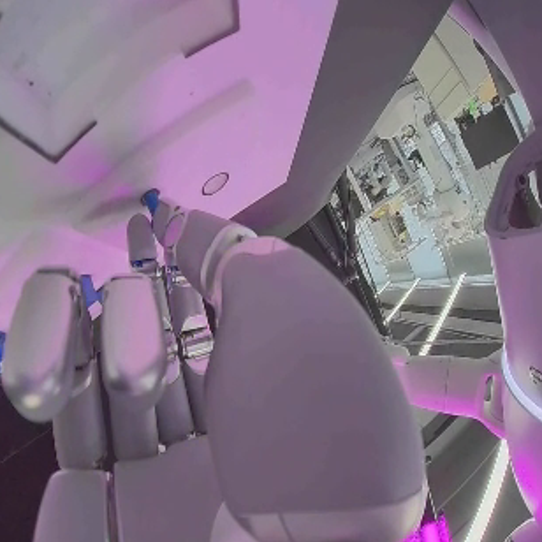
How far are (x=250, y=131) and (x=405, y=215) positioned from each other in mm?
3966

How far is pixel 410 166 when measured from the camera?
117.82 inches

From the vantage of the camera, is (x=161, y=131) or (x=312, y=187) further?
(x=312, y=187)

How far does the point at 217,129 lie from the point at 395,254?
3757 mm

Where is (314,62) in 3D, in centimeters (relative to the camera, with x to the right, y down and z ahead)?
(2.8, -9.9, 12.2)

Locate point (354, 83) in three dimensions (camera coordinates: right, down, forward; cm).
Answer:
(7.2, -12.3, 17.1)

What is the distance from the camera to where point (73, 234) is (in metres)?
0.104

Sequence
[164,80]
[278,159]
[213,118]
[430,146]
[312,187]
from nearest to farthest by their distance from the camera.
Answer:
[164,80]
[213,118]
[278,159]
[312,187]
[430,146]

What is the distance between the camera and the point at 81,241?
11.4 centimetres

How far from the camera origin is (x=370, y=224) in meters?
3.525

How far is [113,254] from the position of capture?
5.84 inches

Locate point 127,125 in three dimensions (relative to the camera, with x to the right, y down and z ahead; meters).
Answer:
(-0.057, -0.050, 0.080)

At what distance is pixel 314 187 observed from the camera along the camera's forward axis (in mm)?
394

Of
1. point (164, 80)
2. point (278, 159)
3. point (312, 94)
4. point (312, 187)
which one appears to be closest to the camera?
point (164, 80)

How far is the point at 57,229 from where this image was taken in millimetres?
92

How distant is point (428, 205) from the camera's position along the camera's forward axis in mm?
2928

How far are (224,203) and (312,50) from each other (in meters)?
0.131

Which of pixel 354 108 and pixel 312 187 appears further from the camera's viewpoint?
pixel 312 187

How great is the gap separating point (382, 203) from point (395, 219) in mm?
369

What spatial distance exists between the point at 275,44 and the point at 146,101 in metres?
0.063

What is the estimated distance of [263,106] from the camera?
0.427 ft

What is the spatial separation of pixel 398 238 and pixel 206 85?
3.744 meters

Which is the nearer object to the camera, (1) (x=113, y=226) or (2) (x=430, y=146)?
(1) (x=113, y=226)
